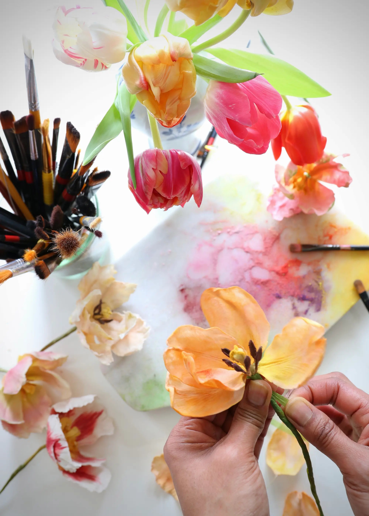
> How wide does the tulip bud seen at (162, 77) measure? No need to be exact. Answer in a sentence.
In reality, the tulip bud seen at (162, 77) is 0.05 meters wide.
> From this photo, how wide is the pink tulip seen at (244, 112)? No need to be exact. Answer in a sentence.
The estimated width of the pink tulip seen at (244, 112) is 0.06 meters.
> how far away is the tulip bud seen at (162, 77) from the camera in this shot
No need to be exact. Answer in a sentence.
From the lens, the tulip bud seen at (162, 77) is about 0.31 meters away.
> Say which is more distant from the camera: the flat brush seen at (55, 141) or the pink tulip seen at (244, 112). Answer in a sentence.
Comparing the flat brush seen at (55, 141) with the pink tulip seen at (244, 112), the object at greater depth is the flat brush.
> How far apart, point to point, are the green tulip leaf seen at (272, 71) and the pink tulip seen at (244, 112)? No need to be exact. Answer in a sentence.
Taking depth into account, the green tulip leaf seen at (272, 71) and the pink tulip seen at (244, 112) are 0.08 meters apart.
